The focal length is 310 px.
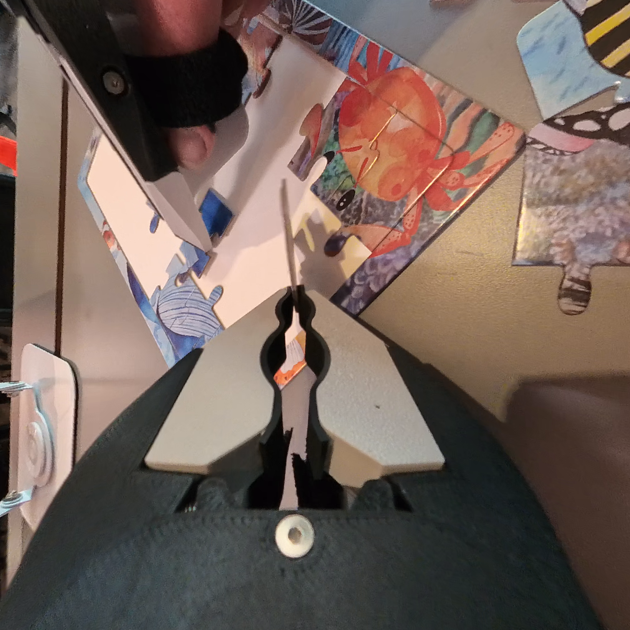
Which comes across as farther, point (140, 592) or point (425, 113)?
point (425, 113)

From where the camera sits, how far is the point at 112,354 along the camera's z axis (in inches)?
10.24

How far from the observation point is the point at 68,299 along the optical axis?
309 mm

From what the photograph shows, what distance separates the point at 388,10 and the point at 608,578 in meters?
0.219

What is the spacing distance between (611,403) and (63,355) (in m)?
0.422

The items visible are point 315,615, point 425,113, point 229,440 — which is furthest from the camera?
point 425,113

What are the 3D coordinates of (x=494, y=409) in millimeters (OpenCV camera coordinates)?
(63, 34, 113)

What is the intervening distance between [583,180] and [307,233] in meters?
0.102

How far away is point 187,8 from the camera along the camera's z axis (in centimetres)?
9.2

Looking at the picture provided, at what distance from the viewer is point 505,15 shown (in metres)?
0.114

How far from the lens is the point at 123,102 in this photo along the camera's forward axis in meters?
0.096

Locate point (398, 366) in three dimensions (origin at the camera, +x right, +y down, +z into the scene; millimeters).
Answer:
(23, 15, 89)

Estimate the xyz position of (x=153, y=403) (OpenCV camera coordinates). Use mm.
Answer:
(-41, 22, 74)

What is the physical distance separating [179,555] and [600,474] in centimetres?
12.1

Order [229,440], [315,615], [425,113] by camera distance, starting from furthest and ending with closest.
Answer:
[425,113] > [229,440] > [315,615]

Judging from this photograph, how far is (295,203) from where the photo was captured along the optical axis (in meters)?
0.160

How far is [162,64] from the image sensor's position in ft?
0.332

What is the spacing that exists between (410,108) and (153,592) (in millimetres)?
163

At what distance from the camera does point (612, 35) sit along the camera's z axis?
100mm

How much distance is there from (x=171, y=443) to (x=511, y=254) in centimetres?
12.0

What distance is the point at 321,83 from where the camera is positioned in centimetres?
15.2

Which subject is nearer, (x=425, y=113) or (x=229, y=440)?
(x=229, y=440)
